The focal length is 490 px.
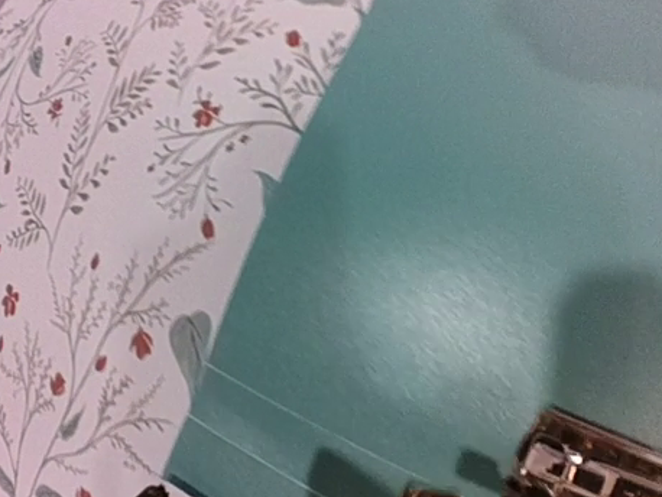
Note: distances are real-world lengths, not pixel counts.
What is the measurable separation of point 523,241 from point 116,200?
6.53 inches

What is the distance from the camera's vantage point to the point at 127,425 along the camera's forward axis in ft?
0.571

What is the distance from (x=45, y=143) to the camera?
9.27 inches

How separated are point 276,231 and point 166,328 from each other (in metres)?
0.057

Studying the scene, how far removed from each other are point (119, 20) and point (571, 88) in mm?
231

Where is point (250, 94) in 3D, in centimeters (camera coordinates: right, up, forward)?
(-3.2, 6.2, 18.9)

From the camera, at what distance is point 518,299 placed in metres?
0.135

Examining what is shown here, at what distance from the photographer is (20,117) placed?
25.4cm

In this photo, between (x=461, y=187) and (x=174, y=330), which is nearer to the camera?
(x=461, y=187)

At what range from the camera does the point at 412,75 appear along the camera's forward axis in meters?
0.165

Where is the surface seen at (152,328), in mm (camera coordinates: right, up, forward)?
(-69, -31, 180)

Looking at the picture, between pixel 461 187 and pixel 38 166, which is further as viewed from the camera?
pixel 38 166

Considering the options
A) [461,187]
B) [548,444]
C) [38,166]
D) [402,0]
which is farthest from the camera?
[38,166]

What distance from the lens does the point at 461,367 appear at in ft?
0.446

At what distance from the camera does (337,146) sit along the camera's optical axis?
0.551ft

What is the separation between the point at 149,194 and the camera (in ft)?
0.643

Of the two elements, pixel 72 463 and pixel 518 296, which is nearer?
pixel 518 296

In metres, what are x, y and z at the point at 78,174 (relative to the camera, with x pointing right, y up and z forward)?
(-0.123, 0.037, 0.218)

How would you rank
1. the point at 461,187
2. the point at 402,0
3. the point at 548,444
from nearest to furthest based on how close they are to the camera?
the point at 548,444, the point at 461,187, the point at 402,0

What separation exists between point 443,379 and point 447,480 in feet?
0.100

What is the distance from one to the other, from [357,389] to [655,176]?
114 mm

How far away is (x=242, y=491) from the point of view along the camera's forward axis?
0.150 metres
